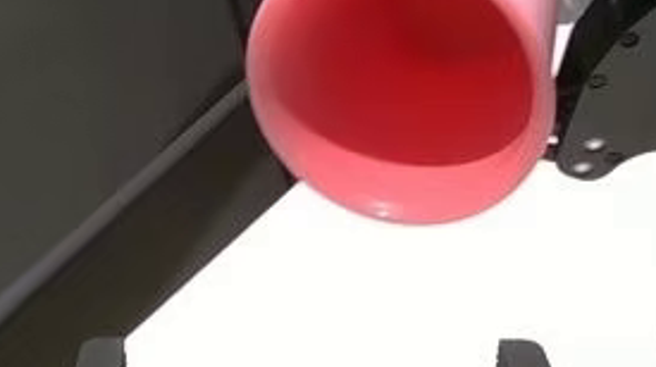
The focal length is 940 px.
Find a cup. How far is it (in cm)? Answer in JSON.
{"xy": [399, 48], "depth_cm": 25.9}
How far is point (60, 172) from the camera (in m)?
1.180
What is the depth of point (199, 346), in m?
0.511
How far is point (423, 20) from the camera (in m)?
0.259
